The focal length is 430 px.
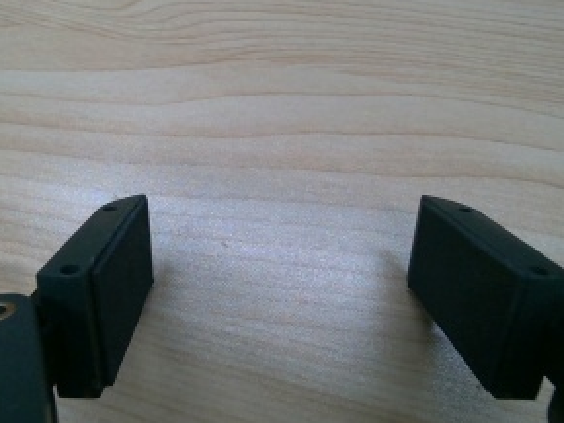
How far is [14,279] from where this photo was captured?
9.9 centimetres

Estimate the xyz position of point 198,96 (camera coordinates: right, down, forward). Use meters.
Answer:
(-0.027, -0.036, 0.132)

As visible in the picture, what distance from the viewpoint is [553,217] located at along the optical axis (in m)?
0.119

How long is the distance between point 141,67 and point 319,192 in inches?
2.87

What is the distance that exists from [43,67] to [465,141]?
0.135m

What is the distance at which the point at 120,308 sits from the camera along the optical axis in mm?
73

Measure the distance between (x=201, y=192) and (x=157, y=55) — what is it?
0.186 feet

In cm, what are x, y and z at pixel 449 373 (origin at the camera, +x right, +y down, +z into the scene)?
(3.7, 3.6, 9.7)

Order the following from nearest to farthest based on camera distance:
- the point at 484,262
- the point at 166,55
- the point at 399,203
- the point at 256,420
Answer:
1. the point at 484,262
2. the point at 256,420
3. the point at 399,203
4. the point at 166,55

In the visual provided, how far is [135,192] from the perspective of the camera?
0.114 metres

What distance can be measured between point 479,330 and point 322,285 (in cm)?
4.1

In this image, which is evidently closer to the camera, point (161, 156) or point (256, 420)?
point (256, 420)

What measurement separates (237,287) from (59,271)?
0.157 ft

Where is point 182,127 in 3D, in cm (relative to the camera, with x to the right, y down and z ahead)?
(-3.0, -2.5, 12.5)

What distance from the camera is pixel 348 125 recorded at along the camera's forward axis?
0.129 meters

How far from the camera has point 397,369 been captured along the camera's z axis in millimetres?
97

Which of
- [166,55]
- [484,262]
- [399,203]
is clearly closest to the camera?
[484,262]

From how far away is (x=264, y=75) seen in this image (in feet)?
0.452

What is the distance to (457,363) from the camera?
98mm

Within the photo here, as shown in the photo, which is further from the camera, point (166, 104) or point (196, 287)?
point (166, 104)

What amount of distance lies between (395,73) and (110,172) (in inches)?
3.75

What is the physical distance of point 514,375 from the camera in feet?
0.217

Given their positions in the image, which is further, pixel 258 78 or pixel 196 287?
pixel 258 78
